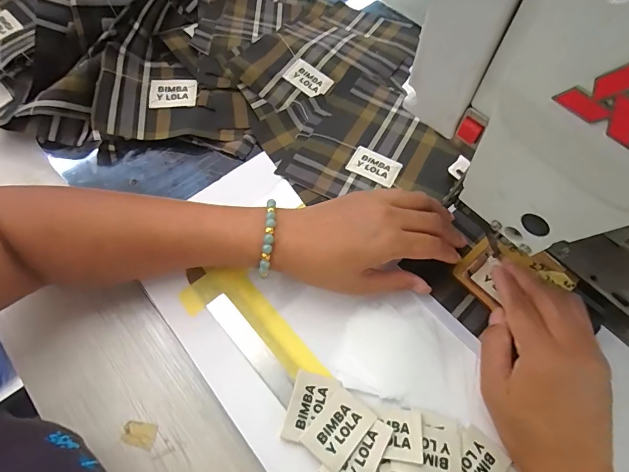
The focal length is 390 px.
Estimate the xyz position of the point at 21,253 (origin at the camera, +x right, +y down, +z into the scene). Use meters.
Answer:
(-0.206, 0.012, 0.272)

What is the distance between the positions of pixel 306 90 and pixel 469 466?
1.252ft

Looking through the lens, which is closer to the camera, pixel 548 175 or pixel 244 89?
pixel 548 175

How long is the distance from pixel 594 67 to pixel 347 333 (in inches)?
9.13

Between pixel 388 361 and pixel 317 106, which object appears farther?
pixel 317 106

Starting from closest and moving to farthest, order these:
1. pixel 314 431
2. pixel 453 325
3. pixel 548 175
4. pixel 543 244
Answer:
pixel 548 175 → pixel 543 244 → pixel 314 431 → pixel 453 325

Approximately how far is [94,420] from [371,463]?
0.710 ft

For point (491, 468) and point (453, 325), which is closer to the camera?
point (491, 468)

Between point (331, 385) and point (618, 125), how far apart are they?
238 mm

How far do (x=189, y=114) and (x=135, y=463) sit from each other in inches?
12.47

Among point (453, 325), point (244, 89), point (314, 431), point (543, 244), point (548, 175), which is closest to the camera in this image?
point (548, 175)

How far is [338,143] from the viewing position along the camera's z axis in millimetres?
403

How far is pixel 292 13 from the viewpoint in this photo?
0.510 m

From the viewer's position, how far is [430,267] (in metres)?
0.338

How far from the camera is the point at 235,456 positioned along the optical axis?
0.293 metres

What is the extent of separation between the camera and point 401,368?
0.301m

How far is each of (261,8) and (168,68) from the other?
0.166 m

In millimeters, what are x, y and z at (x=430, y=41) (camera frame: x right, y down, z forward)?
(68, -114, 226)

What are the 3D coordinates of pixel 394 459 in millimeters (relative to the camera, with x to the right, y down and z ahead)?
(56, 155, 267)

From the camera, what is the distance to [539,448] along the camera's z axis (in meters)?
0.247

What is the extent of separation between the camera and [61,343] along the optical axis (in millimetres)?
334

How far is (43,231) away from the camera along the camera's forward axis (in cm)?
26.5

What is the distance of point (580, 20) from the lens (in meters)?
0.158
